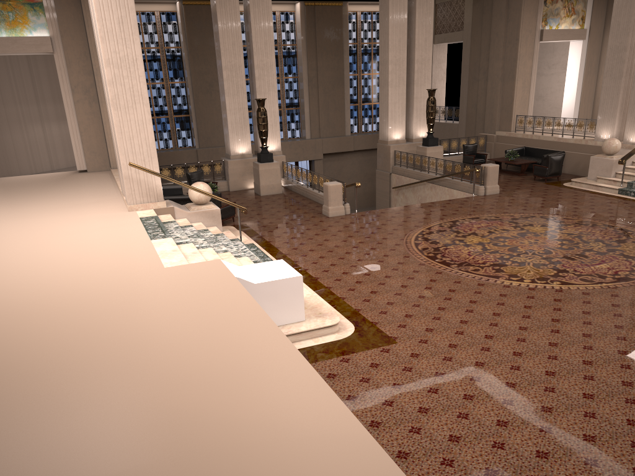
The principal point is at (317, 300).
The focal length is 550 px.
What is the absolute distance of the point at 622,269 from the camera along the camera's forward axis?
9420mm

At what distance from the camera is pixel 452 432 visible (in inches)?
210

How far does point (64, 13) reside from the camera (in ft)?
48.2

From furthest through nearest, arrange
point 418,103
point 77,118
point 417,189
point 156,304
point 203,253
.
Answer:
point 418,103 → point 417,189 → point 77,118 → point 203,253 → point 156,304

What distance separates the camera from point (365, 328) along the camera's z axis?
761cm

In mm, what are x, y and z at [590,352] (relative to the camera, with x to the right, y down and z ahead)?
(3339, 641, 6694)

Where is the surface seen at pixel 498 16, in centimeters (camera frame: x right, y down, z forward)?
(662, -1042, 2001)

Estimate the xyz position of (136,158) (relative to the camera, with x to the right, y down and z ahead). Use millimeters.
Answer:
(-3505, -2749, 10594)

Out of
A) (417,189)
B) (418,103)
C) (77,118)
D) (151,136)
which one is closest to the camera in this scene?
(151,136)

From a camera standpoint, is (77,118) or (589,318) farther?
(77,118)

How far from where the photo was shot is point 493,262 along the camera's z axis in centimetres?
1004

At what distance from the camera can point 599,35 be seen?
21.6 metres

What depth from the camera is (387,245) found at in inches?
444

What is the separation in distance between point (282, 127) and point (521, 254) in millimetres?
17495

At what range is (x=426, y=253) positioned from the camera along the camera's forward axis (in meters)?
10.7

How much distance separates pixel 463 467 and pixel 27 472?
11.3 ft

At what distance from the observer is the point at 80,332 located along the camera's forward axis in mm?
5541

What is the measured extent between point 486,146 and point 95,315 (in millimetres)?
18959

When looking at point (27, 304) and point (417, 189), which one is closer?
point (27, 304)

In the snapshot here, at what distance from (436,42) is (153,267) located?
21.1m

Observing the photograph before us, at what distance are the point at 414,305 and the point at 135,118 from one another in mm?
6397

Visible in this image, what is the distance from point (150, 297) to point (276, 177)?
36.4 ft

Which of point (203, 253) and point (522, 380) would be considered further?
point (203, 253)
